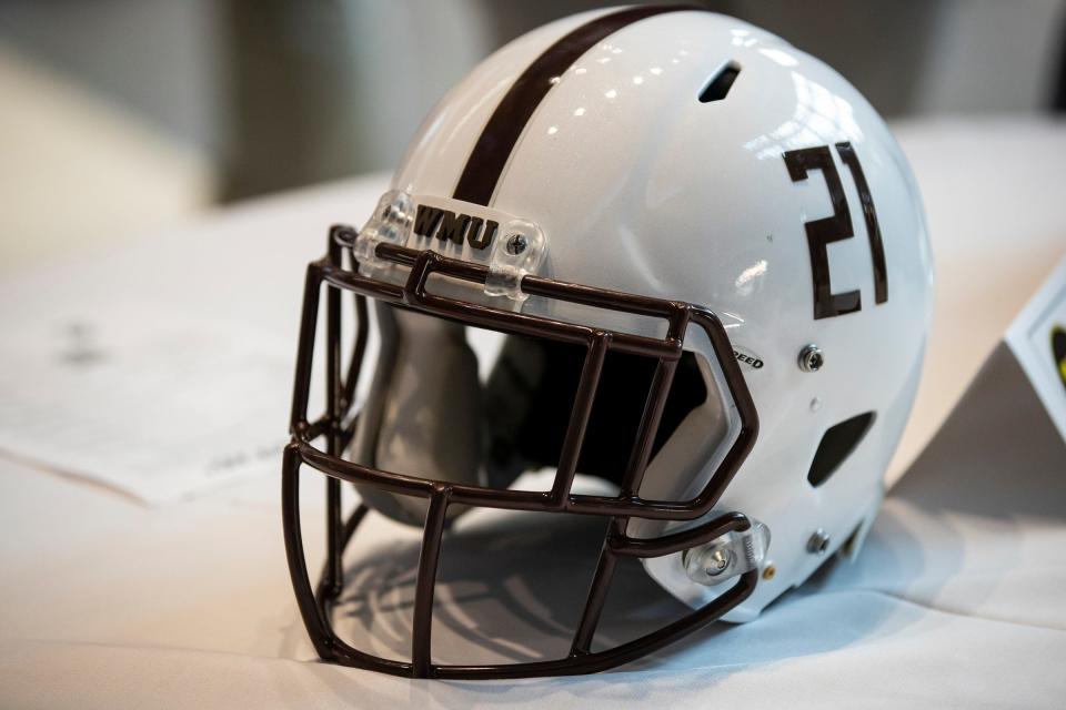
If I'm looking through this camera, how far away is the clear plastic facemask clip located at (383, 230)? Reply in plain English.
The range from the camera to the clear plastic facemask clip located at (383, 230) is 0.740 meters.
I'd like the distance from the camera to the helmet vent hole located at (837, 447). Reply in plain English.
The camera's distance to the helmet vent hole located at (837, 447) comes out to 0.794 meters.
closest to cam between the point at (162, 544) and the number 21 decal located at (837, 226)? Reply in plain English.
In this photo, of the point at (162, 544) and the number 21 decal located at (837, 226), the one closer to the camera is the number 21 decal located at (837, 226).
